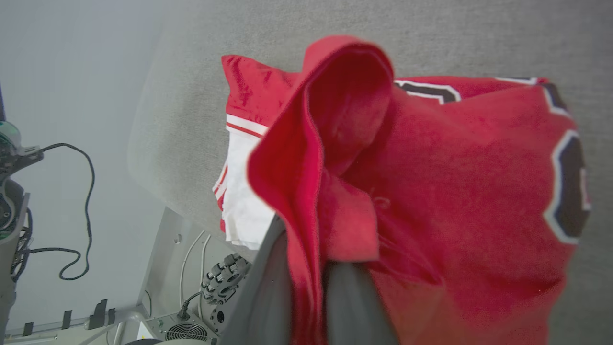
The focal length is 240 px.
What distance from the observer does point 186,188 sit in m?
0.301

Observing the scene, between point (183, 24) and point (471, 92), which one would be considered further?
point (183, 24)

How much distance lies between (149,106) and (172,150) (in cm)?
14.6

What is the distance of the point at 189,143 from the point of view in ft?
1.020

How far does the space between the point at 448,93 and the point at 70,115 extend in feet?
2.698

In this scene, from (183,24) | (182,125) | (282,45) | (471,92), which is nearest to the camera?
(471,92)

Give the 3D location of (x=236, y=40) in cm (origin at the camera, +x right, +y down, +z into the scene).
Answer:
(-8.7, -16.3, 29.2)

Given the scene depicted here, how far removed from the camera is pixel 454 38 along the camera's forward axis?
0.153 meters

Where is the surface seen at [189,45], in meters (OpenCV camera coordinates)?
(-0.183, -0.199, 0.367)

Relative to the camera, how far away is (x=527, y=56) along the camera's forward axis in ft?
0.423

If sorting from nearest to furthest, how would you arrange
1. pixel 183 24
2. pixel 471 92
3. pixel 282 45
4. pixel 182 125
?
pixel 471 92
pixel 282 45
pixel 182 125
pixel 183 24

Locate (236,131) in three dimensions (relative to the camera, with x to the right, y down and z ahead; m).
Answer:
(-0.070, -0.041, 0.241)

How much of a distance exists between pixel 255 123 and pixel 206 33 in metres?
0.219

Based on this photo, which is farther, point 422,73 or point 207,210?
point 207,210

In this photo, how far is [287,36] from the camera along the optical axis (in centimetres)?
24.1

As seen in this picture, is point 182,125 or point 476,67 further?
point 182,125

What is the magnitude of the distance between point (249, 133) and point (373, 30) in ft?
0.461

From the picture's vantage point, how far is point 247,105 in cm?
23.9

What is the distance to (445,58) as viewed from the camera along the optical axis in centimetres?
15.3

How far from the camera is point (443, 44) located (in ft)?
0.511

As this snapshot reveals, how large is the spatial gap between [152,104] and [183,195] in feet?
0.687

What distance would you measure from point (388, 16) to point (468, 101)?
0.102 m

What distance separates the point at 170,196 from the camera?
0.321 metres
